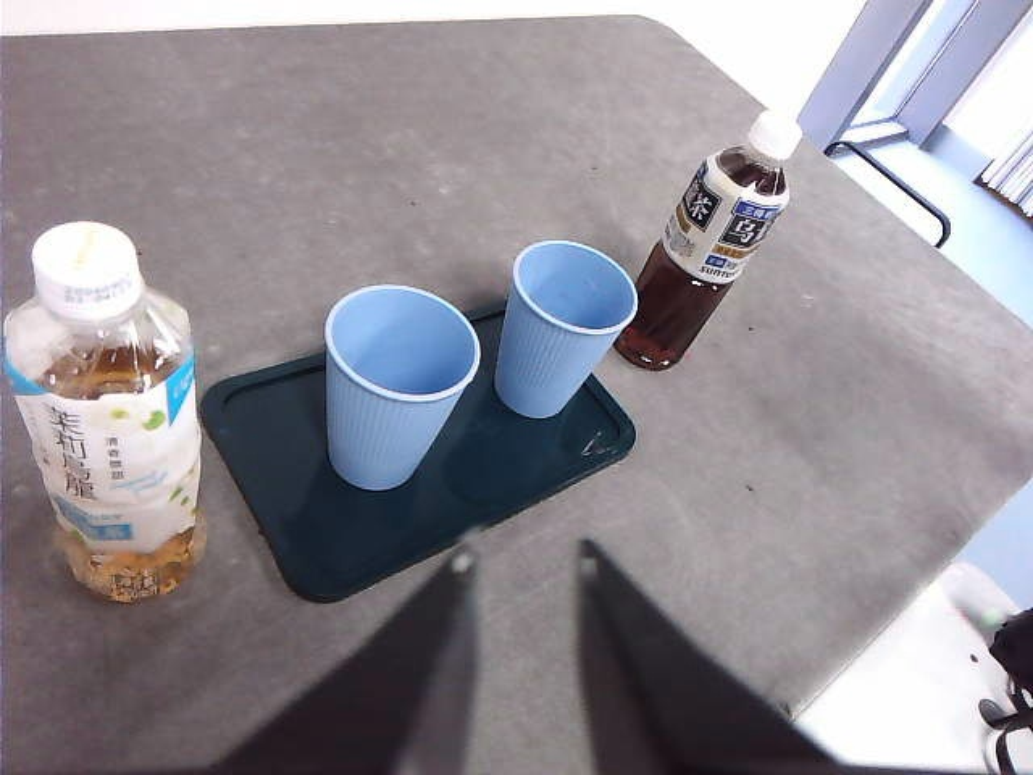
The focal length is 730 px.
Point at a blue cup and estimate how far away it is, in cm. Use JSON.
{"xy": [404, 351], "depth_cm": 44.5}
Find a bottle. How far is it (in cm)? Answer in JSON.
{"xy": [99, 367], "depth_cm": 25.2}
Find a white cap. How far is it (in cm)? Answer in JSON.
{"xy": [84, 262], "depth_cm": 23.6}
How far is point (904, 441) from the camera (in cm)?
64.6
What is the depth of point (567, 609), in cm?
44.7
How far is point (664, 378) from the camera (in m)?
0.60
